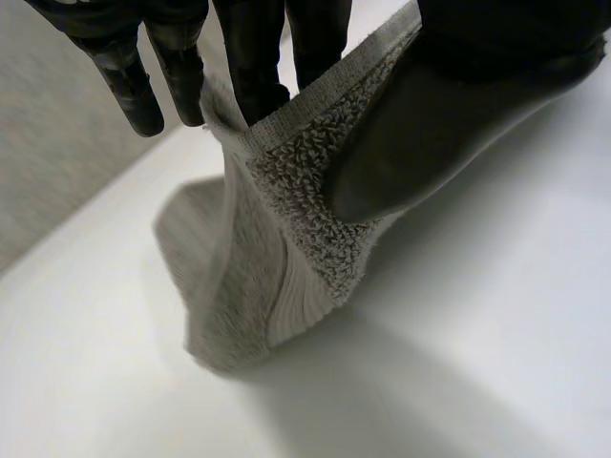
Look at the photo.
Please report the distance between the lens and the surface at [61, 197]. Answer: Estimated at 66 centimetres.
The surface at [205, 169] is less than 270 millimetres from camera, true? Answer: no
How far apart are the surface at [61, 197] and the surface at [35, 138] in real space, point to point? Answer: Somewhere around 10 centimetres.
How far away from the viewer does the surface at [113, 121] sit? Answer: About 67 centimetres from the camera.
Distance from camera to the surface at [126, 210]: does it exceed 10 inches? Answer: yes
